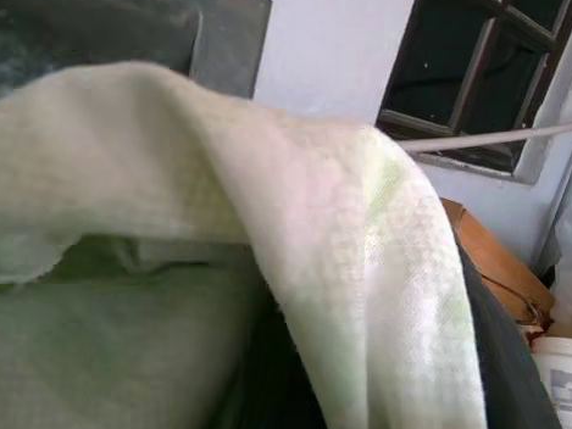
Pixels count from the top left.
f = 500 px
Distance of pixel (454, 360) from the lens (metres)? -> 0.061
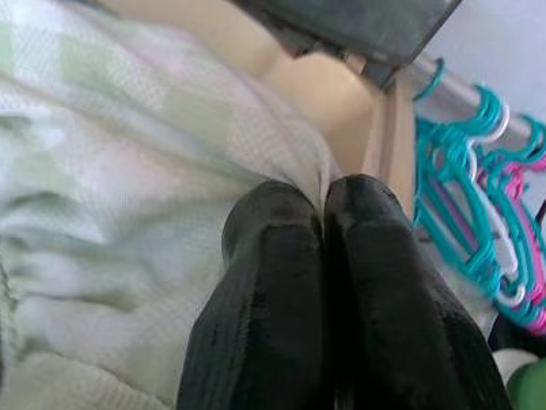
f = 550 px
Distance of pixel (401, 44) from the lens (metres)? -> 0.405
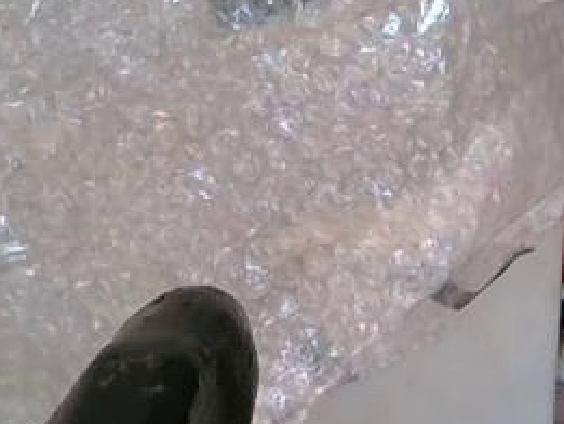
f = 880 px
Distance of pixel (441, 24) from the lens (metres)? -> 0.320
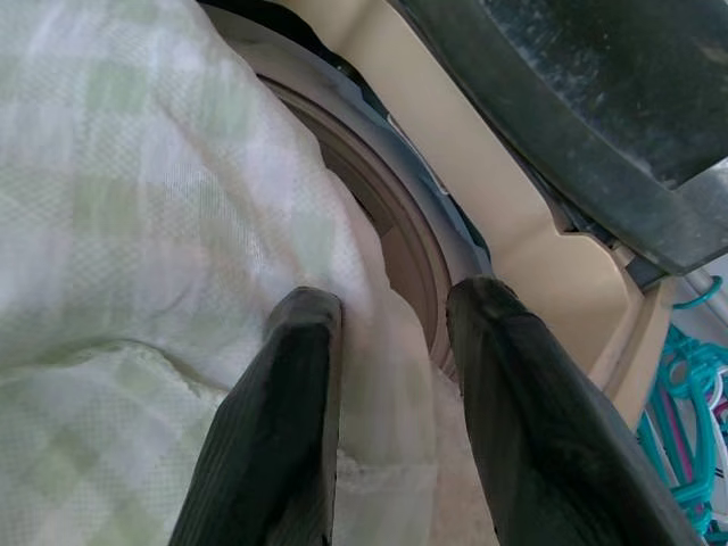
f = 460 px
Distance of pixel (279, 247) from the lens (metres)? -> 0.099
